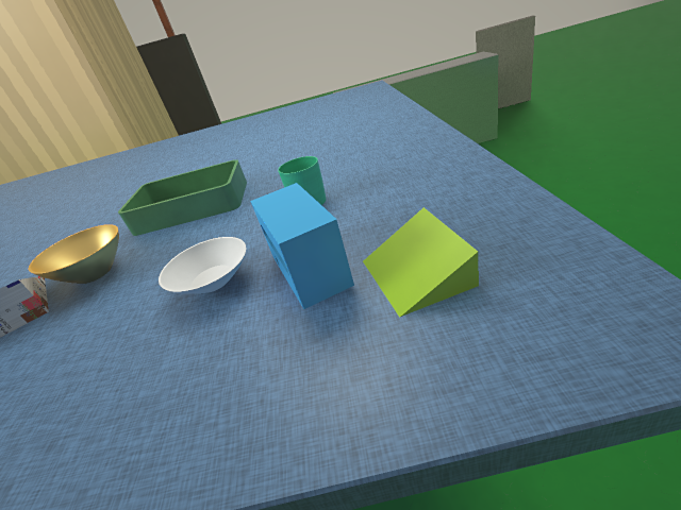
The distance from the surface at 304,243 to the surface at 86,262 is 28.7 cm.
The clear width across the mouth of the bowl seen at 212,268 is 8.7 cm.
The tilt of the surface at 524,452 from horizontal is 90°.
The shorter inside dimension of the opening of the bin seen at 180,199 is 10.4 cm.
